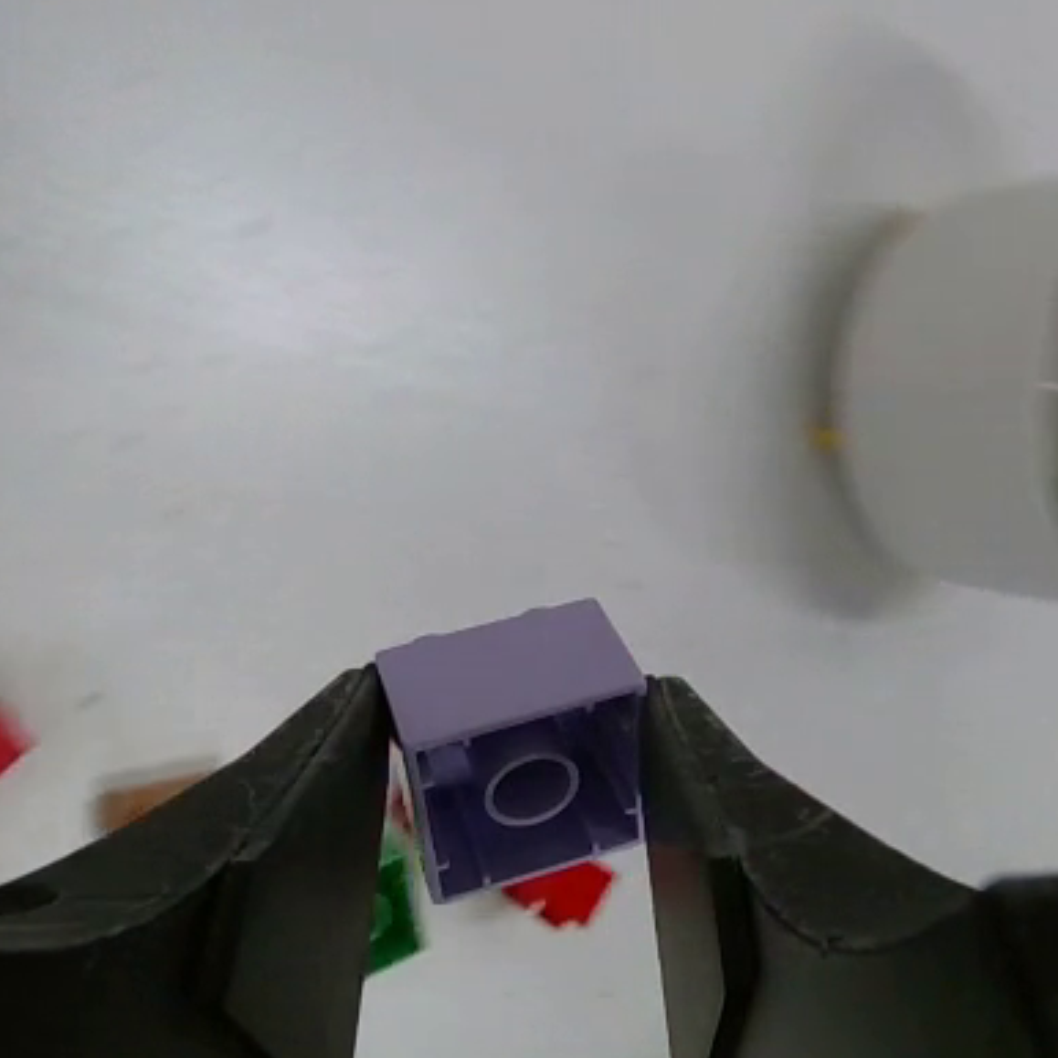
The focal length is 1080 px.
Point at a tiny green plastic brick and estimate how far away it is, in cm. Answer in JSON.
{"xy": [396, 936], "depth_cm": 29.2}
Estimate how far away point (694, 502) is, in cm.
36.5
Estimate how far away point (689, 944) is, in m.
0.086
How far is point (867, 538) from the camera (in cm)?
42.2
